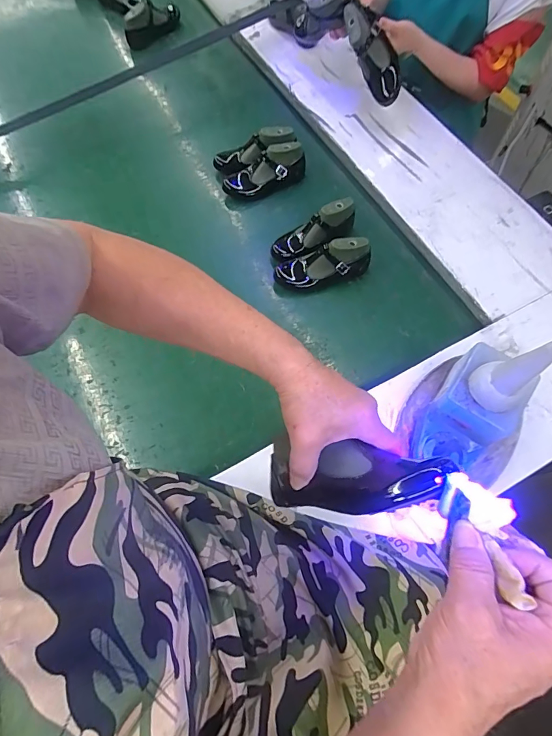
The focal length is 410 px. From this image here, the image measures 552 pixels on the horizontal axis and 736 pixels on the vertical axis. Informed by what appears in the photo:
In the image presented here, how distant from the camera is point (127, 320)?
0.381 m

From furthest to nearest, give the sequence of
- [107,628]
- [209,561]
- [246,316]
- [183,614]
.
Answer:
[209,561], [246,316], [183,614], [107,628]

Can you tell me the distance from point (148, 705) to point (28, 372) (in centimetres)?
21.0

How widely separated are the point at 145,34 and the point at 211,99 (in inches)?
15.23

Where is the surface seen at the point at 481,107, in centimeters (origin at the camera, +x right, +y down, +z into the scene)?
(59.3, -75.3, 117.1)

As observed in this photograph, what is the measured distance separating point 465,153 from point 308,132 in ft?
1.238

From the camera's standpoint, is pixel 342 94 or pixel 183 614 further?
pixel 342 94

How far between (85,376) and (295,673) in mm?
616

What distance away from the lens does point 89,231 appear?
37.1 cm

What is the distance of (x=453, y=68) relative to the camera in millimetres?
960

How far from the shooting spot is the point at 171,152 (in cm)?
105.0

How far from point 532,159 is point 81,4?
68.11 inches

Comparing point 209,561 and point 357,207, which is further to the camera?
point 357,207

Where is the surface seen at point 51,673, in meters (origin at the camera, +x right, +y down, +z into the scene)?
(-0.103, 0.139, 0.185)

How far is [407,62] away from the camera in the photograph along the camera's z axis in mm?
1031

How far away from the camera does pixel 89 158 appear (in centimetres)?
106.6

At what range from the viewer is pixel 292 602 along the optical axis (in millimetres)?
473

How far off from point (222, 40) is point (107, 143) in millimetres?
408

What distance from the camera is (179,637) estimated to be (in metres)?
0.266

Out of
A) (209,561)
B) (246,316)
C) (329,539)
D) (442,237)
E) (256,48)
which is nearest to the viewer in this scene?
(246,316)

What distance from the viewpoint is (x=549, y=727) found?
1139mm

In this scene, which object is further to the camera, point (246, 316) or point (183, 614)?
point (246, 316)

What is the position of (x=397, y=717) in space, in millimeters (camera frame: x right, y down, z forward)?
(73, 211, 245)
